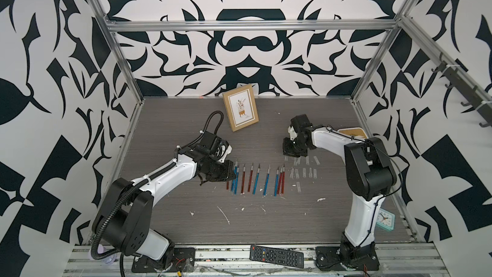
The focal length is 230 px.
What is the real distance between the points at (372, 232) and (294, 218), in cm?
27.3
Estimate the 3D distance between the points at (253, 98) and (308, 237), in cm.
60.5
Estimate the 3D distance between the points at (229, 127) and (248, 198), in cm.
34.3
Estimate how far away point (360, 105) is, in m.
1.266
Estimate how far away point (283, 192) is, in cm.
90.5
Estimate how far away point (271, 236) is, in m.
0.804
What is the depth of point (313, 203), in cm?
87.9
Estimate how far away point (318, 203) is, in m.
0.882
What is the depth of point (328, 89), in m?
1.244
